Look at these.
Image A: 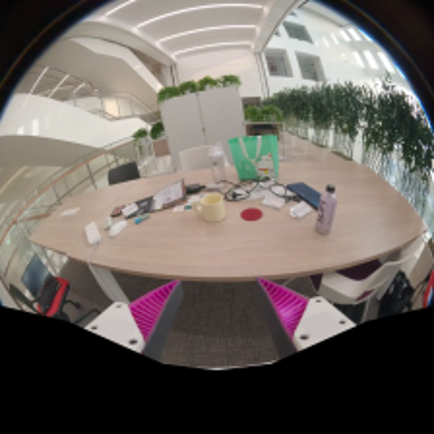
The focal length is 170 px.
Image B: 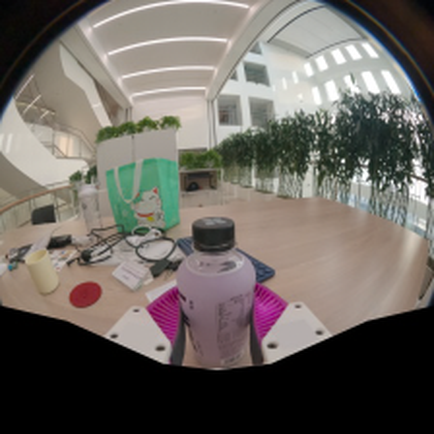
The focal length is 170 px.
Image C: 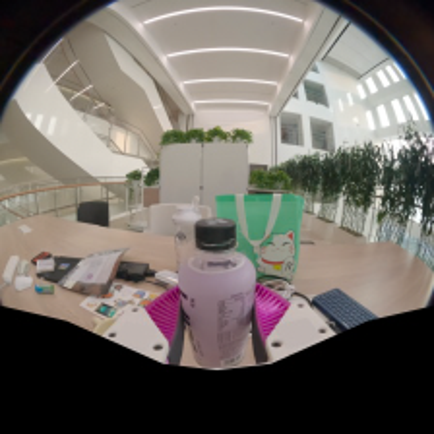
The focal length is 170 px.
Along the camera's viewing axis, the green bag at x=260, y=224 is 18.2 inches out.
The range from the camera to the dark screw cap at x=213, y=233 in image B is 3.8 inches.
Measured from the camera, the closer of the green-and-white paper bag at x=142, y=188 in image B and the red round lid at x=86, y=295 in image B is the red round lid.
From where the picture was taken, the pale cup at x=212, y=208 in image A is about 26.1 inches away.
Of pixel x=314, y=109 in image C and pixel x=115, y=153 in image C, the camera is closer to pixel x=115, y=153 in image C.
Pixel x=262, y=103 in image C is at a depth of 241.8 inches.
